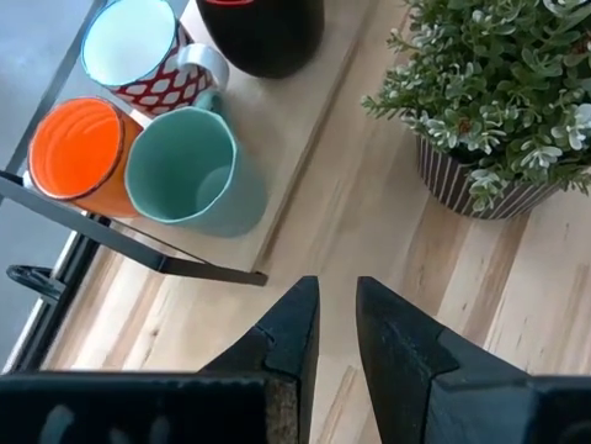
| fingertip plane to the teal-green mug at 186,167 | 24 cm |
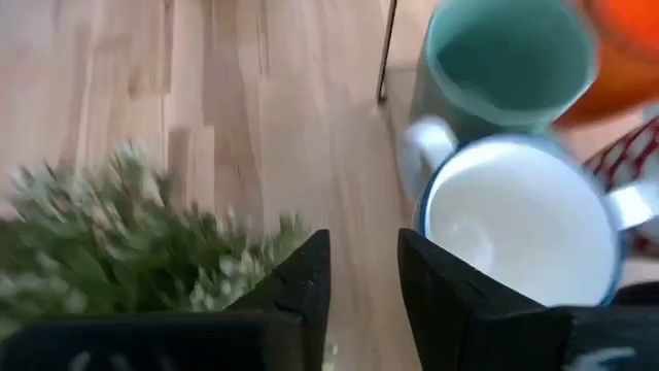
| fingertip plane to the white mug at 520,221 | 3 cm |
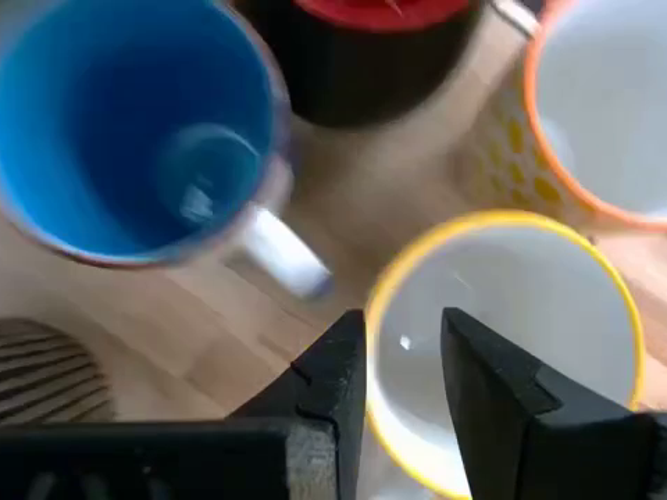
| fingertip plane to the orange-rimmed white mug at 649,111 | 7 cm |
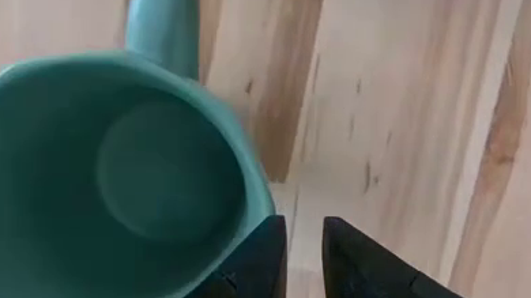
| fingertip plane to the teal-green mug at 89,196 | 7 cm |
